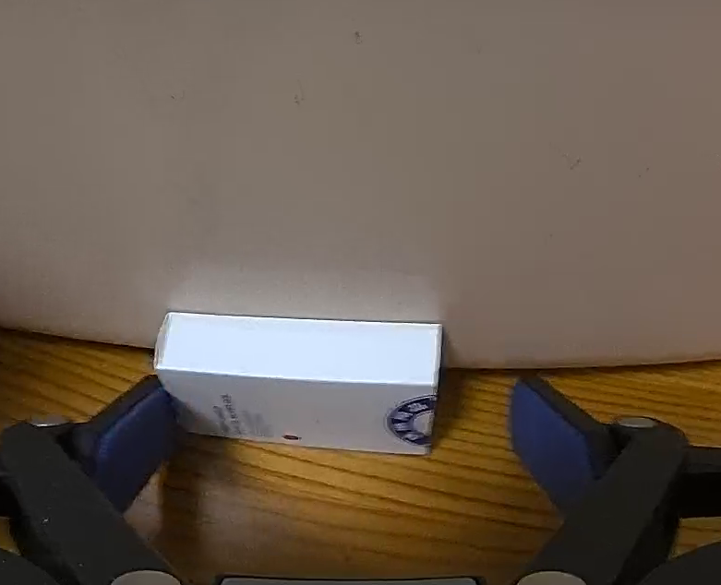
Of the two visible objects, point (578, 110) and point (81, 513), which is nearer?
point (81, 513)

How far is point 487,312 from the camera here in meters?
0.14

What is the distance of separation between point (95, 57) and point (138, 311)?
0.229 feet

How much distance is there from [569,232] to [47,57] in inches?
3.79

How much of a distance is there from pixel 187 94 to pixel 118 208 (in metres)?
0.03

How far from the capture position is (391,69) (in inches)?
3.84

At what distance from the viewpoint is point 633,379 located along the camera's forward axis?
6.78 inches

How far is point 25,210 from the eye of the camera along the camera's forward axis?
0.13 metres

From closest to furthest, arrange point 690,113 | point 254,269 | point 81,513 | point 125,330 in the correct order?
point 81,513, point 690,113, point 254,269, point 125,330

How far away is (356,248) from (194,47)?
50mm

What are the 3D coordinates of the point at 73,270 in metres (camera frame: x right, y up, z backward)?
(-0.063, 0.004, -0.144)

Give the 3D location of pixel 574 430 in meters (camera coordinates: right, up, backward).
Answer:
(0.034, -0.022, -0.104)

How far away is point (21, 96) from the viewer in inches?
4.12

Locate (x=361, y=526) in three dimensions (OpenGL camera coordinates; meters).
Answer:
(0.000, -0.052, -0.147)

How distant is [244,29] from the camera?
9.3cm

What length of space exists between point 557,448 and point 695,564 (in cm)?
5.1

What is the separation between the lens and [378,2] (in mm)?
88

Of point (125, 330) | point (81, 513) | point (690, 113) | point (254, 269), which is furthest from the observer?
point (125, 330)

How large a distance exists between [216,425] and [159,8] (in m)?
0.10

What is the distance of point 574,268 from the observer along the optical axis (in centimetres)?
13.3

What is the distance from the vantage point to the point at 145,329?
0.526 feet

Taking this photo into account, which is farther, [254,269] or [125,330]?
[125,330]
